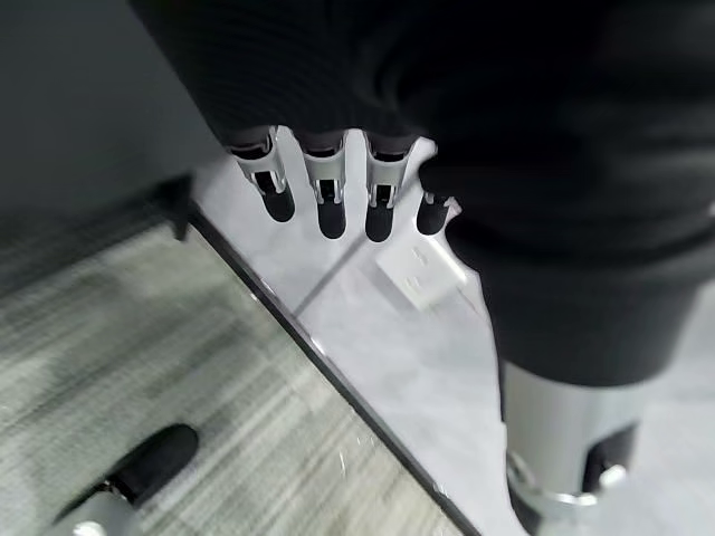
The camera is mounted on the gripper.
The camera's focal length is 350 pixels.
Depth estimate for the spot at x=480, y=307, please. I need it in mm. Number only.
Answer: 408
The spot at x=501, y=449 is less than 360 millimeters from camera, true?
Answer: no
Which one is less deep in the scene, the spot at x=43, y=19 or the spot at x=515, y=386?
Answer: spot at x=515, y=386
